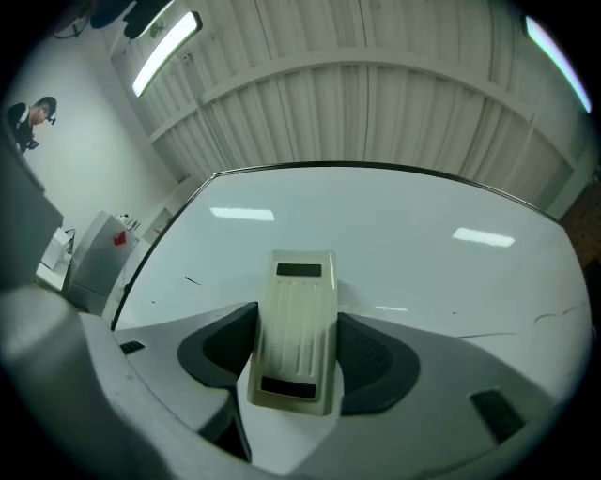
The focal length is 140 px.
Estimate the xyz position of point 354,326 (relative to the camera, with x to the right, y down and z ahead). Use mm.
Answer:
(29, 47, 67)

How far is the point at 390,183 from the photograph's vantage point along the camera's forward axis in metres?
0.18

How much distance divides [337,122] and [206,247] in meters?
1.34

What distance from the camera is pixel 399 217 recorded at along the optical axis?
0.14 m

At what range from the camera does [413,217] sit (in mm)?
140

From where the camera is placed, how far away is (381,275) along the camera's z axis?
0.372 ft

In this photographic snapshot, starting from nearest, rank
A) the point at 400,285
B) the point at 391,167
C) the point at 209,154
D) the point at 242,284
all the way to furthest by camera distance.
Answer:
the point at 400,285
the point at 242,284
the point at 391,167
the point at 209,154

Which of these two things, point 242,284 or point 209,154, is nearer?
point 242,284

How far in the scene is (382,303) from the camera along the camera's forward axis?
10.0cm

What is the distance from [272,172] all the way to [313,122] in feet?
3.86

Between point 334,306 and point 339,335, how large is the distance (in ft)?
0.06

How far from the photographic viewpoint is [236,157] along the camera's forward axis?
1499 mm

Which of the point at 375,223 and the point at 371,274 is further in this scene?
the point at 375,223

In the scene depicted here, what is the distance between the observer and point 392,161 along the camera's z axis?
1078mm

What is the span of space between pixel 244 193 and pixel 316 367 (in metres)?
0.25

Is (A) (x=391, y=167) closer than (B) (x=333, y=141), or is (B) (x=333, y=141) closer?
(A) (x=391, y=167)

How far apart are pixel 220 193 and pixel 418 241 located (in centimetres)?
33.0

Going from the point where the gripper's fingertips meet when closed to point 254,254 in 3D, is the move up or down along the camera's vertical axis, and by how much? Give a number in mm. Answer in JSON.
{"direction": "up", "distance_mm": 36}

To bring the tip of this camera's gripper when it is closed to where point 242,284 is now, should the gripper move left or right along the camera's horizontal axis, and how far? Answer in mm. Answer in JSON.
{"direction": "left", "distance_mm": 52}

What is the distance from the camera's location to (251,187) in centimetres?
24.1

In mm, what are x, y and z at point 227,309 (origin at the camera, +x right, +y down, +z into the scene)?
(-45, 44, 77)

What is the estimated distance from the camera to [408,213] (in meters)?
0.14

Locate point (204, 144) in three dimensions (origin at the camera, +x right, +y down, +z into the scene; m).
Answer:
(-1.229, -1.207, 1.400)

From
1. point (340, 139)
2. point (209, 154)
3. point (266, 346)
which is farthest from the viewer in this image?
point (209, 154)

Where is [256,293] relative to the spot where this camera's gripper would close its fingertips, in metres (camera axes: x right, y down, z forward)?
(-0.036, 0.000, 0.023)

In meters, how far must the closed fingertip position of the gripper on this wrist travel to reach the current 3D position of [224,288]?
0.08

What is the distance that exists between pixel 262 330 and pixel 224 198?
0.788 ft
